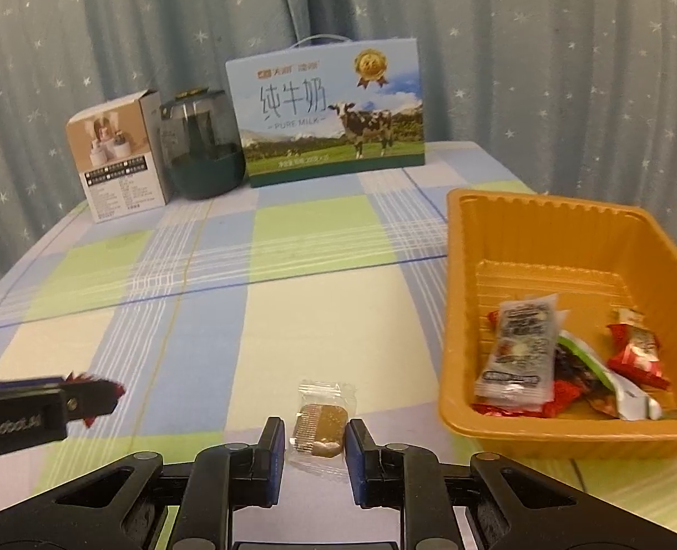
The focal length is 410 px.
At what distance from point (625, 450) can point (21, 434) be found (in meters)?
0.29

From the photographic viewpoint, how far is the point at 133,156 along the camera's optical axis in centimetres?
56.9

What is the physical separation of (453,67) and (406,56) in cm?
23.8

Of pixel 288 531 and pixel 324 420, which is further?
pixel 288 531

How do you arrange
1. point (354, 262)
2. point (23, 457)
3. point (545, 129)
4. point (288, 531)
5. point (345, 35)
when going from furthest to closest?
1. point (545, 129)
2. point (345, 35)
3. point (354, 262)
4. point (23, 457)
5. point (288, 531)

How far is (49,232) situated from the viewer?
62.2 cm

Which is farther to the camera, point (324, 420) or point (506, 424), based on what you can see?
point (506, 424)

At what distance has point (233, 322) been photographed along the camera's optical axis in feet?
1.16

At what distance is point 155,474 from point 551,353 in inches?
8.66

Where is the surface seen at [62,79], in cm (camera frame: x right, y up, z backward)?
(-55.8, 43.4, -65.8)

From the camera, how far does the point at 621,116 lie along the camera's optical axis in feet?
2.66

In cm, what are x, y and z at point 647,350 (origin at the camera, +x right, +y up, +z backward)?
(21.7, -4.4, -22.8)

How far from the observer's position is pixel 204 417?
266mm

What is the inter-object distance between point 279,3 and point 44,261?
22.39 inches

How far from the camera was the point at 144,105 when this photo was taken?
54.6 cm

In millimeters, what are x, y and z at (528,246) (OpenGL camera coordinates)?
(183, 32, -373)

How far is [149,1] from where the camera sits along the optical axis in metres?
0.62

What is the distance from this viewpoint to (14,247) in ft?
2.78

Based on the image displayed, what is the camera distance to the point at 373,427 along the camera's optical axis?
0.25 meters

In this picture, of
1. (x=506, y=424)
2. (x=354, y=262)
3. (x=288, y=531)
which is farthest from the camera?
(x=354, y=262)

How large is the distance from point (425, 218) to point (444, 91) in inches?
16.62

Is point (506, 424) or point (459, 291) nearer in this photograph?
point (506, 424)

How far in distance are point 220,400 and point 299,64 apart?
46.6 centimetres
